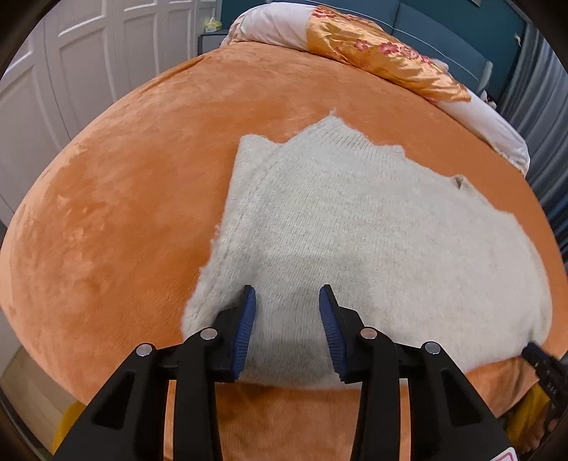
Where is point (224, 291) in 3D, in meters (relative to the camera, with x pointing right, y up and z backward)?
(-0.035, -0.031, -0.123)

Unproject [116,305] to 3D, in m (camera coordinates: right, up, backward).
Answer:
(-0.118, -0.048, -0.116)

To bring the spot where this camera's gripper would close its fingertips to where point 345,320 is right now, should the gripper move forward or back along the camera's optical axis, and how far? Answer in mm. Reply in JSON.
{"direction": "back", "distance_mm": 44}

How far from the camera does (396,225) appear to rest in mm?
185

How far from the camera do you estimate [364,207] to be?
188 mm

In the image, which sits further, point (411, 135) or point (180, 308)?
point (411, 135)

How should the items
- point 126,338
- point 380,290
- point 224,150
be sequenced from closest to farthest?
point 126,338, point 380,290, point 224,150

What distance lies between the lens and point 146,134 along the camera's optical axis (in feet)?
0.712

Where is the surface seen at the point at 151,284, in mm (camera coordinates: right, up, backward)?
(-92, -32, -130)

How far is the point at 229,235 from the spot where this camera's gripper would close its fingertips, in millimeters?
54

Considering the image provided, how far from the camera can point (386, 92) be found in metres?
0.519

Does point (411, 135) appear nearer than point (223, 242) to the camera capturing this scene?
No

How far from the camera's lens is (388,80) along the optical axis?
2.194ft

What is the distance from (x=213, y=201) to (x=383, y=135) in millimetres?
301

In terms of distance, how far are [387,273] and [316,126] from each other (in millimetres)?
198

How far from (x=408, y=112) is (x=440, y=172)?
0.875 ft

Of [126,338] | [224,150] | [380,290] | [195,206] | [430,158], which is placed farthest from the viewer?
[430,158]

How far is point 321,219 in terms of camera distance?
171mm

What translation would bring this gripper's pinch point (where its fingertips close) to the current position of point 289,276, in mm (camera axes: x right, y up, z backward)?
(3, 10, -11)

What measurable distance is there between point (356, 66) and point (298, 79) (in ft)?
1.737

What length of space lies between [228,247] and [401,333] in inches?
5.34

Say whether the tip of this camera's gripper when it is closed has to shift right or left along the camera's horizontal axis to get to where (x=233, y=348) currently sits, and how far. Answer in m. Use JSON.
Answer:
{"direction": "left", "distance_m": 0.018}

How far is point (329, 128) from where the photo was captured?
0.830 feet

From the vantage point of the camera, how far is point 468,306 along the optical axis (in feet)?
0.499

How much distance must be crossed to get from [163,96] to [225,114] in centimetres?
14.9

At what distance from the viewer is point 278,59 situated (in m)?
0.518

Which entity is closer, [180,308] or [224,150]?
[180,308]
